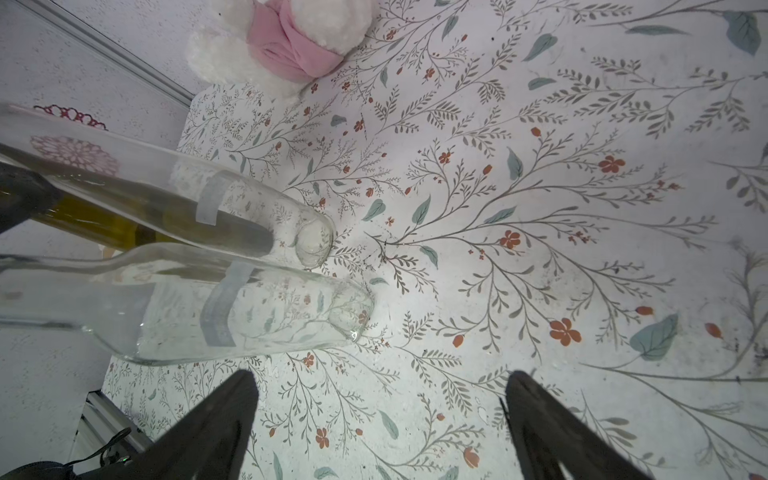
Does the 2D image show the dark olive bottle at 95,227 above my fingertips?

yes

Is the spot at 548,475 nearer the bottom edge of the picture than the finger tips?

yes

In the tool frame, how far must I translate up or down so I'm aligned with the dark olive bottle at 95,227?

0.024 m down

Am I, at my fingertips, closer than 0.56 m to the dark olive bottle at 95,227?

yes

